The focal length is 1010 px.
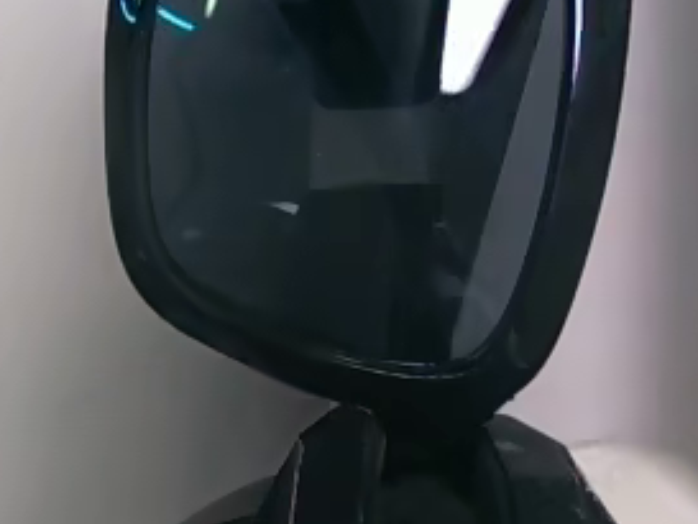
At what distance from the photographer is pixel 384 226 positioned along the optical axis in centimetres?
11.5

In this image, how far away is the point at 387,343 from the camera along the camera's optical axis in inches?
4.66

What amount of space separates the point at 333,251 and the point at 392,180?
1.0 cm

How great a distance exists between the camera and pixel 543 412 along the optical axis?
0.239 m

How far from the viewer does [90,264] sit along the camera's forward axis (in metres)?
0.188

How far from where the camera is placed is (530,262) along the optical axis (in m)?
0.118

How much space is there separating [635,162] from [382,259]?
0.132m

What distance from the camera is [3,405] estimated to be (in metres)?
0.188

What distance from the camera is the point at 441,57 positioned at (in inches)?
4.43

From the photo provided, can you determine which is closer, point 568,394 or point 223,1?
point 223,1

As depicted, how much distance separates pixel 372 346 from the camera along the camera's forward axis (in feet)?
0.388

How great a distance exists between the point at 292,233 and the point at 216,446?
106 millimetres

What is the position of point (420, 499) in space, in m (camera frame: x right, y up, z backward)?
(0.009, -0.029, -0.123)

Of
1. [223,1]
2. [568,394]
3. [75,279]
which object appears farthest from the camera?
[568,394]

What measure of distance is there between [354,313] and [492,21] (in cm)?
3.5

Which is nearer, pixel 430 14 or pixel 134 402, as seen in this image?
pixel 430 14

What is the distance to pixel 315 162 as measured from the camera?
0.369ft

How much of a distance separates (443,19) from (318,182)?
0.022 metres

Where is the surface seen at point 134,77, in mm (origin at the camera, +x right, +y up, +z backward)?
(-23, 19, -108)

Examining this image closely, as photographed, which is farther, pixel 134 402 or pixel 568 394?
pixel 568 394

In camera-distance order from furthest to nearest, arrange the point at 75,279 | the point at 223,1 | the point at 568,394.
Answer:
the point at 568,394 > the point at 75,279 > the point at 223,1

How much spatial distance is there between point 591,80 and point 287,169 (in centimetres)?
3.6

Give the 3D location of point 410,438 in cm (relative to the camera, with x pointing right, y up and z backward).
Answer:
(0.8, -2.2, -12.3)
